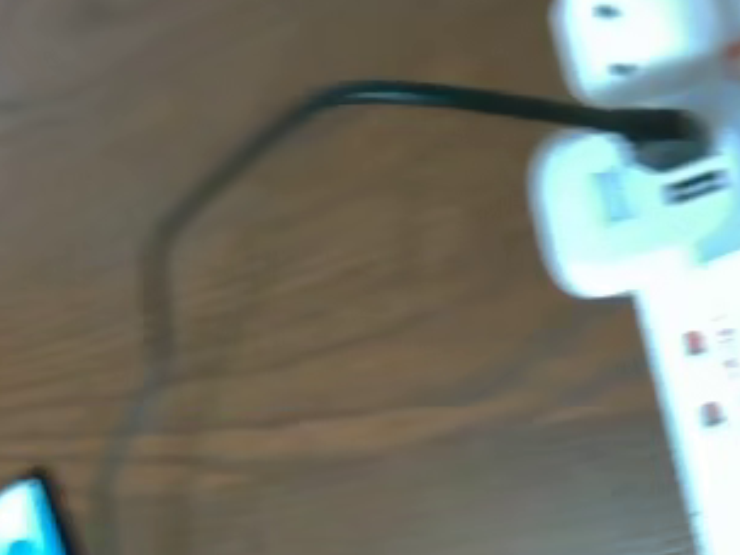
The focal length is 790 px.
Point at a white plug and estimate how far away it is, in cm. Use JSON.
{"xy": [636, 15], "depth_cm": 23.9}
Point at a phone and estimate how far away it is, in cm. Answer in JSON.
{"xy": [20, 544], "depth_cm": 43.4}
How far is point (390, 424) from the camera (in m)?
0.32
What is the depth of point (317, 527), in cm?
34.6
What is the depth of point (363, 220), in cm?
32.4
